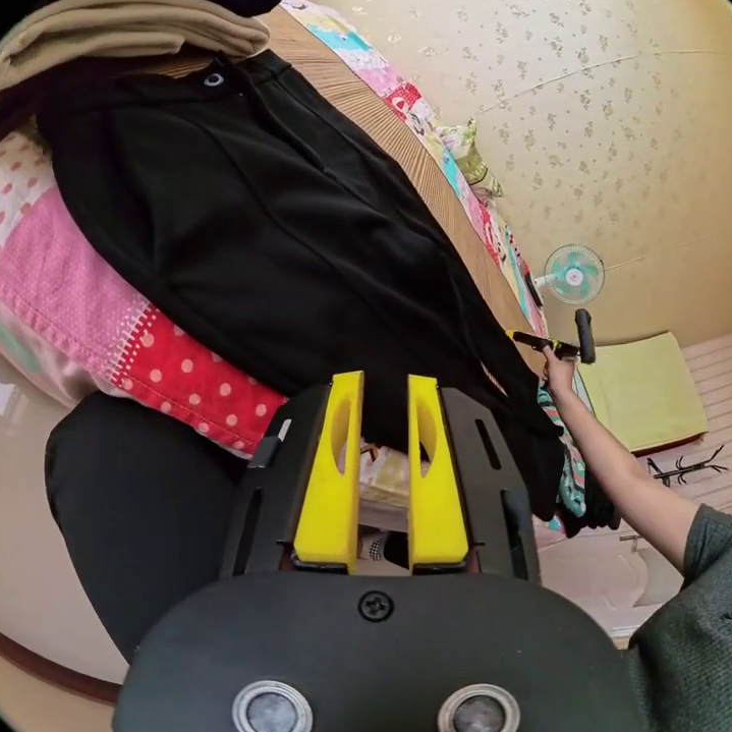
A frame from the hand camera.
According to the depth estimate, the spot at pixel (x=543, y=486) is 27 in from the camera.
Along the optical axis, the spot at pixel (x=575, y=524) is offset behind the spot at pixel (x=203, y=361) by 28 in.
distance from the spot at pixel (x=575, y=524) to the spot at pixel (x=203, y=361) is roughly 56 in
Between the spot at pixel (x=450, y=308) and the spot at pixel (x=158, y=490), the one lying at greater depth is the spot at pixel (x=450, y=308).
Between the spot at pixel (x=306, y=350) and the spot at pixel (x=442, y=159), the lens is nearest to the spot at pixel (x=306, y=350).
